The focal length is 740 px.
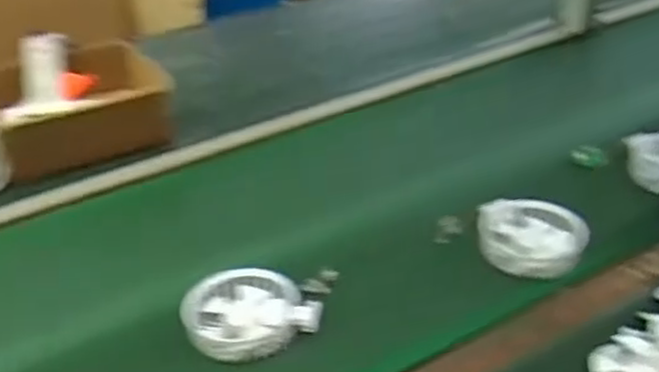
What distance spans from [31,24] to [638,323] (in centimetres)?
255.4

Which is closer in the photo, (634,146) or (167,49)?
(634,146)

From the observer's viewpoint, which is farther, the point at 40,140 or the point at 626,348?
the point at 40,140

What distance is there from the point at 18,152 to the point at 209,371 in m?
0.397

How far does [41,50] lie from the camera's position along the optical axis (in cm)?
96.3

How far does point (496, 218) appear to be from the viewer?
2.447 feet

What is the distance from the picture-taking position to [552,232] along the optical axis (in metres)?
0.699

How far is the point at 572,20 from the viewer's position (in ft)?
3.743

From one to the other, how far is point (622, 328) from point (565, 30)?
0.672 metres

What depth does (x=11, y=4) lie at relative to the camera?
8.810 feet

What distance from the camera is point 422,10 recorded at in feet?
4.207

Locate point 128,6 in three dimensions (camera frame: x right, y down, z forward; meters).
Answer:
(-0.744, -0.663, 2.796)

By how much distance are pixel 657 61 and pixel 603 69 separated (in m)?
0.081

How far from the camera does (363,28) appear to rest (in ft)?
4.103

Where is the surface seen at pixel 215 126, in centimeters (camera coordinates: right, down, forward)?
(-15.6, -8.1, 102.4)

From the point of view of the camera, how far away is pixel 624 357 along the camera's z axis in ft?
1.865

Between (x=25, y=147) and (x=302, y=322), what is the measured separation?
43.2cm

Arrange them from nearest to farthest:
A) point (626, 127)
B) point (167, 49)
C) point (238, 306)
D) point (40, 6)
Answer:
point (238, 306) → point (626, 127) → point (167, 49) → point (40, 6)

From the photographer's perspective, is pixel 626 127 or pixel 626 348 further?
pixel 626 127

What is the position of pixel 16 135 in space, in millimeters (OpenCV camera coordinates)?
(-351, -56, 846)

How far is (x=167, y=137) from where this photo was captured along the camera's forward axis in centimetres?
91.9

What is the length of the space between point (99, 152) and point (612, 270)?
23.05 inches

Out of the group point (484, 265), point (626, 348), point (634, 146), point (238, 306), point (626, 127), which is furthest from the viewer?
point (626, 127)
